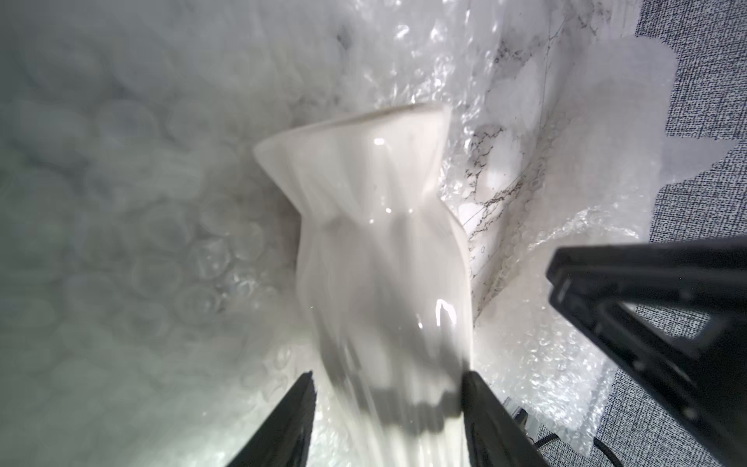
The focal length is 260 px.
1. What is the current distance between the fingertips and the bubble wrap seen at (x=584, y=201) in mm? No need to be exact. Write numbers in words.
two hundred two millimetres
